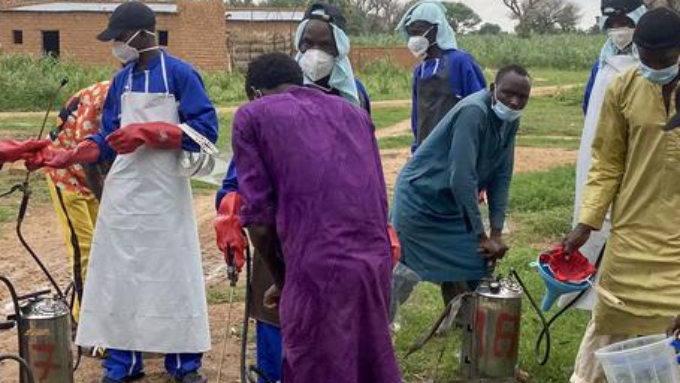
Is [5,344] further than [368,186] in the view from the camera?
Yes

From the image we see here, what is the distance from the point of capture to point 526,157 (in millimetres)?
14640

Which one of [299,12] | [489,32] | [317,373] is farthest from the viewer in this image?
[489,32]

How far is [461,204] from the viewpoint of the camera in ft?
16.8

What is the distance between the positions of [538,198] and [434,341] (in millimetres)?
4892

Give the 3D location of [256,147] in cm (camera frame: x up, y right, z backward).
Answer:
(14, -27, -317)

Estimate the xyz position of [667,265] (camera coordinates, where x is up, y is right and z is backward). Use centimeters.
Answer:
(-32, 142, -427)

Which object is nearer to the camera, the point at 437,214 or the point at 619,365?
the point at 619,365

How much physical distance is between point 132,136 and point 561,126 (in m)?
15.2

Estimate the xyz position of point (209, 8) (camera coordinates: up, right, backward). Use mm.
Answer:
(5848, -4147, -31373)

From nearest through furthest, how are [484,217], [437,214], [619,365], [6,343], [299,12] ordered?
[619,365]
[437,214]
[6,343]
[484,217]
[299,12]

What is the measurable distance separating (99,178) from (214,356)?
1.32 m

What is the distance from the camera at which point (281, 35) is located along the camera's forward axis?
34917 mm

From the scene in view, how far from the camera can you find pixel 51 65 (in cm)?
2519

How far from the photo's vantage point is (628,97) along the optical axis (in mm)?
4327

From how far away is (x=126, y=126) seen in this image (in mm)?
5142

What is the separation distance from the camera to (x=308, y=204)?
312 centimetres

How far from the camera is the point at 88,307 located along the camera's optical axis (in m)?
5.32

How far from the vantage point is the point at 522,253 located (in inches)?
326

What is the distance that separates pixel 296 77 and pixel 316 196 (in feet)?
1.91

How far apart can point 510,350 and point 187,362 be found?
69.4 inches

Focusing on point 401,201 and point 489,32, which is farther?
point 489,32

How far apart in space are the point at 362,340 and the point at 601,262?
5.72 ft
